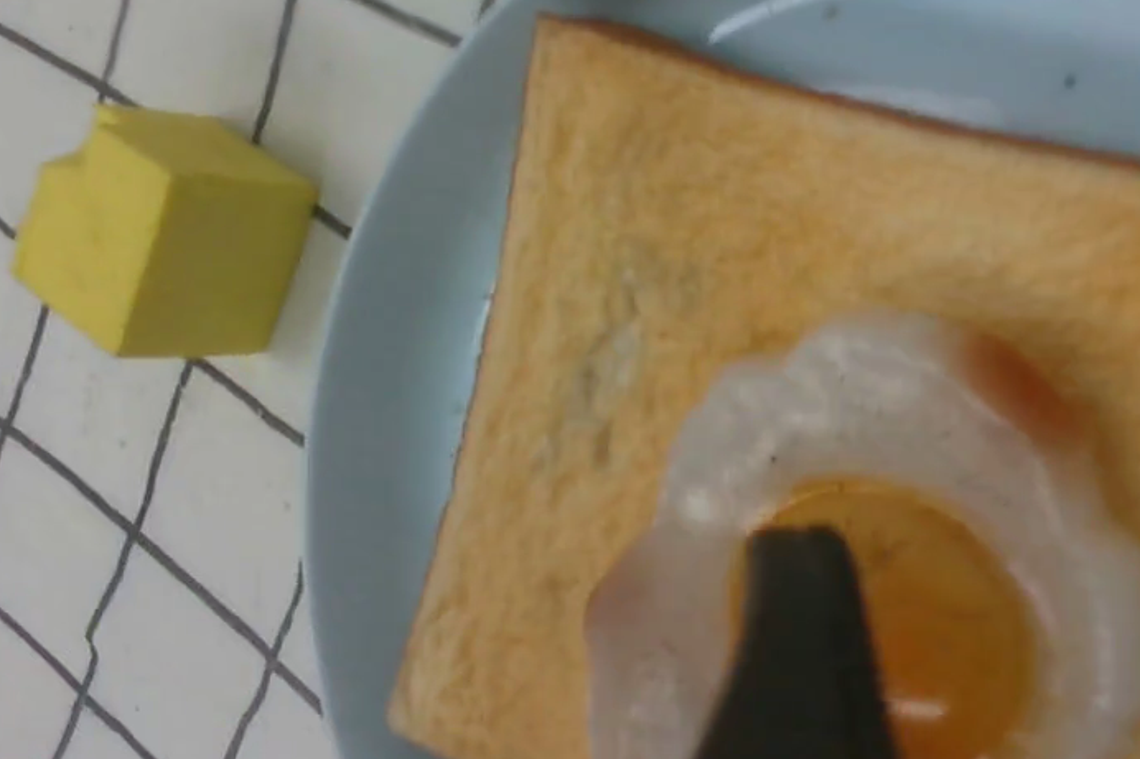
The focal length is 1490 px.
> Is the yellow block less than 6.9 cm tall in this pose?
yes
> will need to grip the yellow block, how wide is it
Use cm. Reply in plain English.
Best guess: 4.8 cm.
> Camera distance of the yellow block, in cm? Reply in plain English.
Maybe 25.7 cm.
